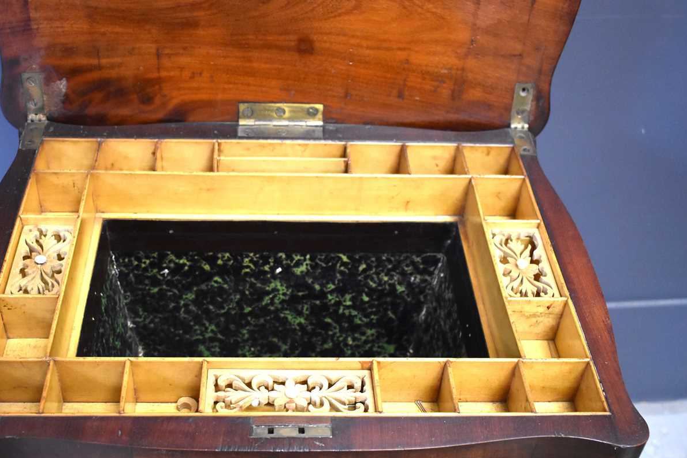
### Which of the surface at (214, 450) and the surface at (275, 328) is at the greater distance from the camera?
surface at (275, 328)

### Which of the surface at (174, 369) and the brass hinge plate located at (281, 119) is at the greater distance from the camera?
brass hinge plate located at (281, 119)

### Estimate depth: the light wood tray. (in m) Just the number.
1.035

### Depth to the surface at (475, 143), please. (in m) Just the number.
1.058

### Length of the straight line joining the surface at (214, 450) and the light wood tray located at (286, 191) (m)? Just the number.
0.273

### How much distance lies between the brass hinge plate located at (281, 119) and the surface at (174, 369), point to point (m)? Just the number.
0.271

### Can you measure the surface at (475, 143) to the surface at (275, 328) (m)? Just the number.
0.250

